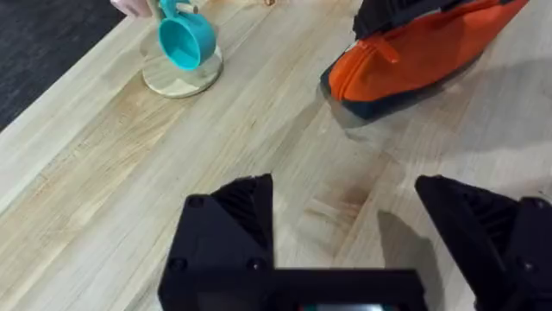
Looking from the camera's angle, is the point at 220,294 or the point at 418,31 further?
the point at 418,31

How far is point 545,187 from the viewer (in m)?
0.30

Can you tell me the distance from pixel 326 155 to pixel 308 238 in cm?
8.9

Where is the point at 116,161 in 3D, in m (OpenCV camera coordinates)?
(-0.176, 0.003, 0.350)

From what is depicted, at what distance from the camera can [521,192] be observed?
0.30 metres

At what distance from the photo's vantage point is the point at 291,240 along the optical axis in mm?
298

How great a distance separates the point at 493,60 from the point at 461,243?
324mm

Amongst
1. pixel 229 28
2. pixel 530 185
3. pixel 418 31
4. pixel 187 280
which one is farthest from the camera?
pixel 229 28

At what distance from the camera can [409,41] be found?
0.926 feet

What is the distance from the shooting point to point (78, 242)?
31.4 cm

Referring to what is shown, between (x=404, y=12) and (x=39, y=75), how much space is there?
1961 mm

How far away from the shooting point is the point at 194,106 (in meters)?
0.37

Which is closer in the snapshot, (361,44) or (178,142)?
(361,44)

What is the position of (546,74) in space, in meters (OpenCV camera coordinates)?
(0.306, -0.094, 0.352)

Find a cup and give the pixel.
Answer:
[185, 39]

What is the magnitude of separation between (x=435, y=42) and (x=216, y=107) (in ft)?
0.78

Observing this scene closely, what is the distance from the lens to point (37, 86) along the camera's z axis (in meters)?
1.59

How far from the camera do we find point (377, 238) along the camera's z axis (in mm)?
293
